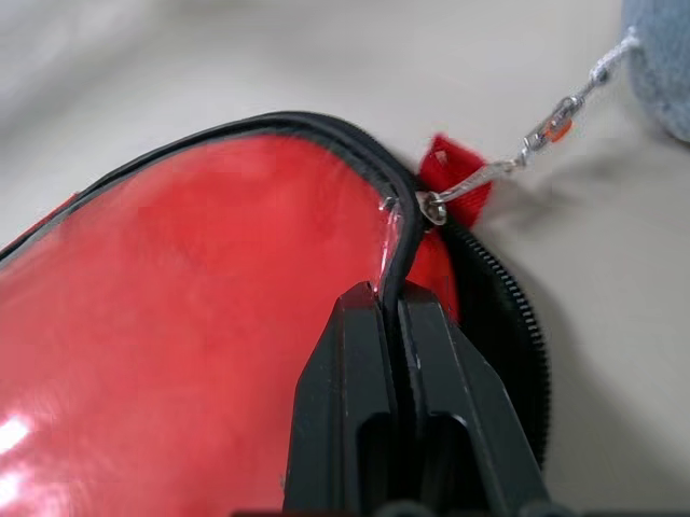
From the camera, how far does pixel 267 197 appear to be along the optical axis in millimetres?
125

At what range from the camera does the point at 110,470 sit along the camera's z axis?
0.105m

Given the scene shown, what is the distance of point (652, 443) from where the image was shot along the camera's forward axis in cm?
8.8

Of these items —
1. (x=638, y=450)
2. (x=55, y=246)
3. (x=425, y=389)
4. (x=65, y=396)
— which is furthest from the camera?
(x=55, y=246)

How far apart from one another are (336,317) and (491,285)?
4.3cm

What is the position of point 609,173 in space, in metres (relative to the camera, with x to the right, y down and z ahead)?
(0.078, -0.024, 0.121)

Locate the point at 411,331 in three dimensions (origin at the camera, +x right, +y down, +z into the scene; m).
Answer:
(0.012, 0.012, 0.072)

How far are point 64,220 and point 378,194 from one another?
134mm

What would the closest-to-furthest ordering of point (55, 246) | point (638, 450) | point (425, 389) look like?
point (425, 389) → point (638, 450) → point (55, 246)

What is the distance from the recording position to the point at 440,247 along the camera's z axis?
10.3 cm

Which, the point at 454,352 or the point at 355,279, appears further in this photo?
the point at 355,279

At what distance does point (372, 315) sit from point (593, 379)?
60 millimetres

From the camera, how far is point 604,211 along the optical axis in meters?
0.117

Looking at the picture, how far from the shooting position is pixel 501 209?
0.125 meters

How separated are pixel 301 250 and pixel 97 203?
103 mm

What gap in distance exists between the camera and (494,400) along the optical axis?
0.062 m

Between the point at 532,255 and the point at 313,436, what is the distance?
8.5cm

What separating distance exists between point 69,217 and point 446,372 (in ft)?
0.546

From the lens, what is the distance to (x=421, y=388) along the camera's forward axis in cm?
6.3

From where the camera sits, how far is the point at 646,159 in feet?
0.391

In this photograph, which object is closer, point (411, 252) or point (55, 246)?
point (411, 252)

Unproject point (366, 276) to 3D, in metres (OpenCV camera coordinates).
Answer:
(0.006, 0.004, 0.100)

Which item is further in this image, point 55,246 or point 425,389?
point 55,246
